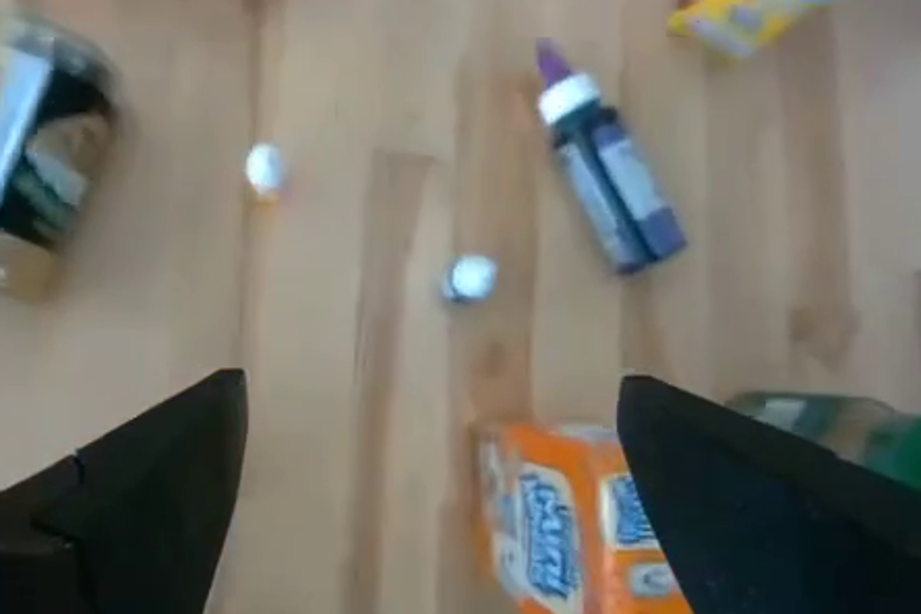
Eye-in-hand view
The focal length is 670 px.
moving the orange box at pixel (576, 538) right: does that increase its distance from the gripper? Write 1 for yes and 0 for no.
1
From the gripper, is the purple bottle at pixel (605, 174) toward the left or right edge of the image?
right
To bring the purple bottle at pixel (605, 174) over to the orange box at pixel (576, 538), does the robot need to move it down or up in the image?
down
Would the fingertips undershoot the level of the purple bottle at pixel (605, 174) were the gripper moved 40 centimeters forward along its axis? Write 1 for yes and 0 for no.
0
